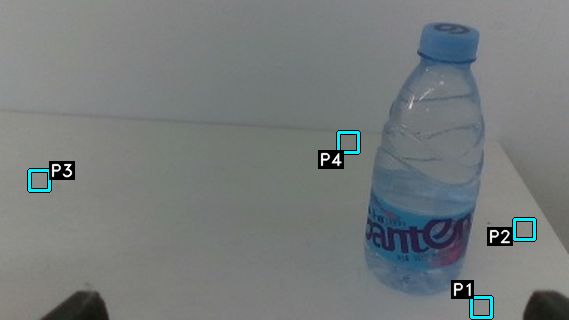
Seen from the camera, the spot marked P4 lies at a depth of 615 mm.
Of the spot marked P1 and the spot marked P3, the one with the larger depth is the spot marked P3.
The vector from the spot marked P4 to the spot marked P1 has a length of 242 mm.
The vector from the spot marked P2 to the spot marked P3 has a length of 362 mm.
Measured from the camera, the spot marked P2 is 491 mm away.
